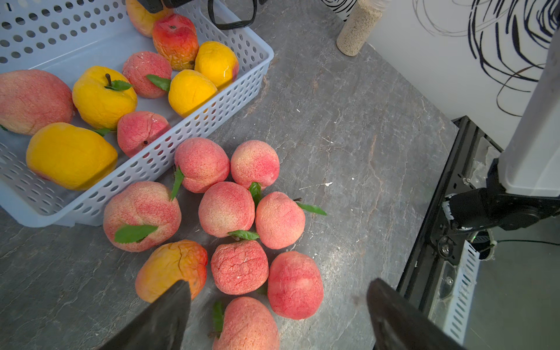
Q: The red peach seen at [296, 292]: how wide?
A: 6.6 centimetres
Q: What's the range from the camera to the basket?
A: 28.5 centimetres
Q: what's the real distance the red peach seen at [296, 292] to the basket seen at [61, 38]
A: 46.3 centimetres
